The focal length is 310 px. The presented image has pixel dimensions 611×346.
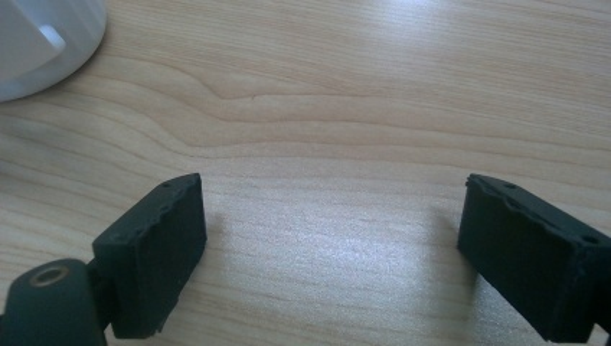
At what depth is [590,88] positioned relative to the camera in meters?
0.134

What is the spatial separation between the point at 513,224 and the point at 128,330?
8.7cm

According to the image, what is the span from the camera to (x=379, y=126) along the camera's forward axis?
0.410 ft

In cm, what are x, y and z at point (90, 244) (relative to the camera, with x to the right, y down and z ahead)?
(-7.1, 2.3, 10.3)

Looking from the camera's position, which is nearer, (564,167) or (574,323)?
(574,323)

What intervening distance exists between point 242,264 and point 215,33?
110mm

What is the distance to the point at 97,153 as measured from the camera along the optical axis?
0.389 feet

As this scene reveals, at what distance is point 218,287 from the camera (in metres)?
0.097

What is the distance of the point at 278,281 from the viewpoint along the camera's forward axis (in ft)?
0.320

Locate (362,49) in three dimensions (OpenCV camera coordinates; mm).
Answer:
(27, -57, 145)

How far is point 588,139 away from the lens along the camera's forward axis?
0.122 m

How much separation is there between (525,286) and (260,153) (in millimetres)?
89

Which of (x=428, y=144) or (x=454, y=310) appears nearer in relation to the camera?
(x=454, y=310)

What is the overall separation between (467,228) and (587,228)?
0.089 feet

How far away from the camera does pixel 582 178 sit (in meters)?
0.114

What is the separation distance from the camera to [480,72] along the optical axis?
0.138 metres
